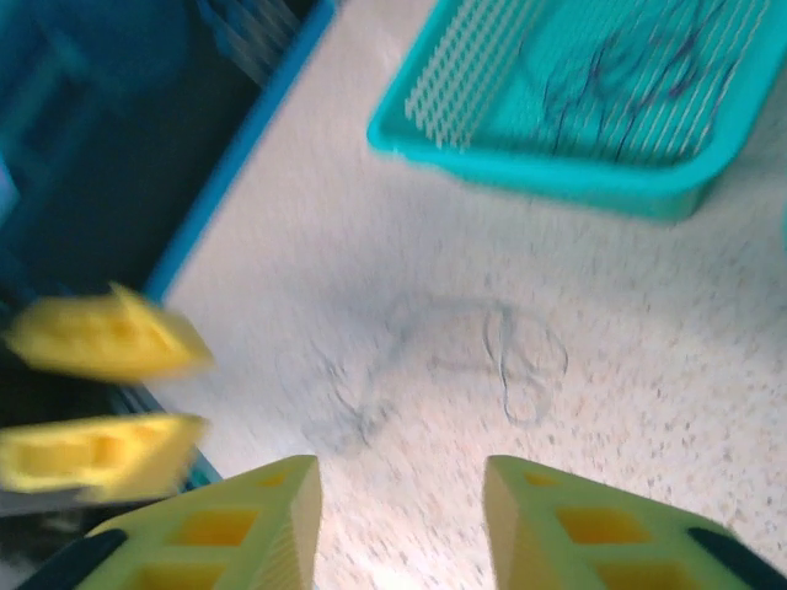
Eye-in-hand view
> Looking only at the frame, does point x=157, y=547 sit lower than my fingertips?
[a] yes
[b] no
a
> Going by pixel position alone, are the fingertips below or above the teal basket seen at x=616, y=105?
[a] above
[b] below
b
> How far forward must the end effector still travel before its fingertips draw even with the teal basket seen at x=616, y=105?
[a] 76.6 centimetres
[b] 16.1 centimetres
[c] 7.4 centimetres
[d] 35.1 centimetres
d
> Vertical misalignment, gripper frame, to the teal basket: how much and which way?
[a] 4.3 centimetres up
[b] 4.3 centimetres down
a
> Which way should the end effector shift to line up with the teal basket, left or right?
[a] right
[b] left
a
